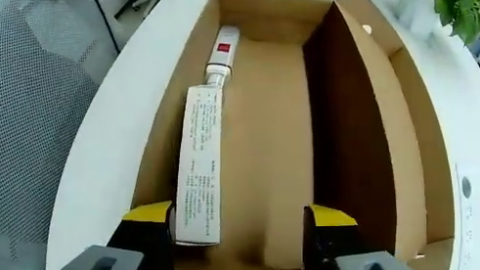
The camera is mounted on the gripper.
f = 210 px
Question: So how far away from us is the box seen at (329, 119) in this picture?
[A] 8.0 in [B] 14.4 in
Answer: [A] 8.0 in

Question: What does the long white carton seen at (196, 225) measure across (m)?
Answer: 0.026 m

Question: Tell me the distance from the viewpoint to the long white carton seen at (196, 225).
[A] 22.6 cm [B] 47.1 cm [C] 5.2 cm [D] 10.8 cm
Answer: [D] 10.8 cm

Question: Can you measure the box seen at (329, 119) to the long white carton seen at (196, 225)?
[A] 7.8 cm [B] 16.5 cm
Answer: [B] 16.5 cm

